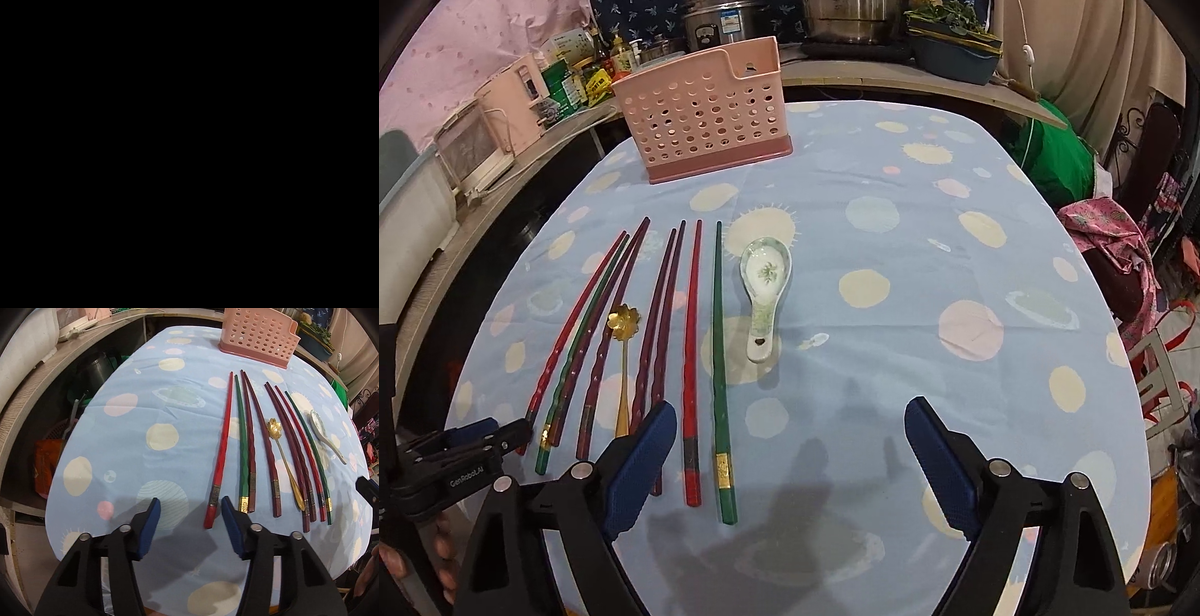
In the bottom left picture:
Q1. Please identify which of the spot at pixel (302, 495) and the spot at pixel (147, 562) is nearest the camera.
A1. the spot at pixel (147, 562)

Q2. Depth comparison between the spot at pixel (254, 360) and the gold flower spoon @ (281, 455): which is farther?
A2. the spot at pixel (254, 360)

Q3. Straight-line distance, the spot at pixel (147, 562) to the blue dotted tablecloth @ (142, 455)? A rough figure will do. Say it as you would aloud.
A3. ten centimetres

Q4. Estimate how far from the lens the blue dotted tablecloth @ (142, 455) is. A rough figure will do. Say it as you would aloud.
A4. fourteen centimetres

